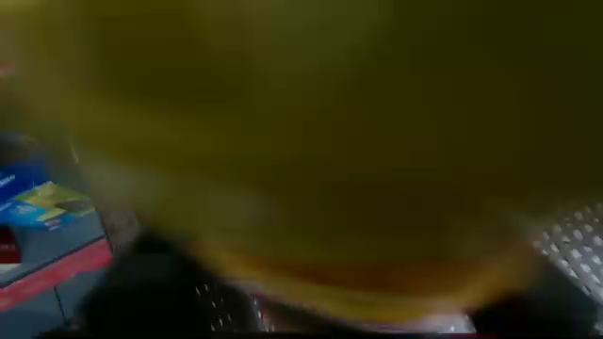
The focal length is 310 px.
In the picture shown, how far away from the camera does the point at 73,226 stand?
508mm

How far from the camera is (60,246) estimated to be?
0.501 m

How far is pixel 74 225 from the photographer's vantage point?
50.8 cm

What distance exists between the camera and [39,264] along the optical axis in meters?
0.494

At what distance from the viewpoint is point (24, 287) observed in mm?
497

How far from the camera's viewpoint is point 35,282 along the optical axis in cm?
50.0

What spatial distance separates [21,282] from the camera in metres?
0.490

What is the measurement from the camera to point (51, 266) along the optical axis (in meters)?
0.499

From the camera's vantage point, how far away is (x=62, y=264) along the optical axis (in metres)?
0.503
